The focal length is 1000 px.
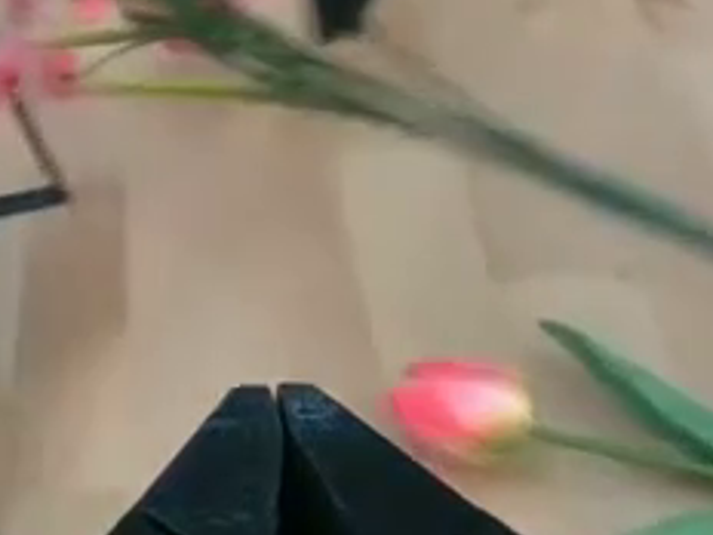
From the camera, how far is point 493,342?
370 millimetres

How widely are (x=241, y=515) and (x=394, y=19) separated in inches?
16.82

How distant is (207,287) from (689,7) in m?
0.24

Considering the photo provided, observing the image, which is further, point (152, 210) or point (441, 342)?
point (152, 210)

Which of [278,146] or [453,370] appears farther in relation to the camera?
[278,146]

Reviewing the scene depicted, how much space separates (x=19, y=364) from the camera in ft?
1.25

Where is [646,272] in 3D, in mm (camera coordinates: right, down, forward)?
(100, 2, 382)

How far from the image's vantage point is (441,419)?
321 millimetres

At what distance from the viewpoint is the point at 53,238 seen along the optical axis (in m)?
0.42

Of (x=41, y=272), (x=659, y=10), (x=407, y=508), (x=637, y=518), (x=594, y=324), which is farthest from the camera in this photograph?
(x=659, y=10)

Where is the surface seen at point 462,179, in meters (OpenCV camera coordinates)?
(0.040, -0.035, 0.415)

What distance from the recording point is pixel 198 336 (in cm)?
38.3

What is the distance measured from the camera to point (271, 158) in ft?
1.43

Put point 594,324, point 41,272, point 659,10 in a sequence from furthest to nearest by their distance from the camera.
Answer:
point 659,10 > point 41,272 > point 594,324

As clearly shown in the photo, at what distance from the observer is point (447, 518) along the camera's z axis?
76 mm

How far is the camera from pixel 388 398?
1.178 ft

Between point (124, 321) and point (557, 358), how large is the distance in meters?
0.16

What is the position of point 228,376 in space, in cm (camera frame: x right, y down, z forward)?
(-4.8, 4.1, 37.0)

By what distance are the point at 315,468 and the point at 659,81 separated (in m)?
0.38

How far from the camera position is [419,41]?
46.8 cm

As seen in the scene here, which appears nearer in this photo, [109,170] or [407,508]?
[407,508]

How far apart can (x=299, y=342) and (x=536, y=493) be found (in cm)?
9.8

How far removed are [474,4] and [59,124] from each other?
202 millimetres
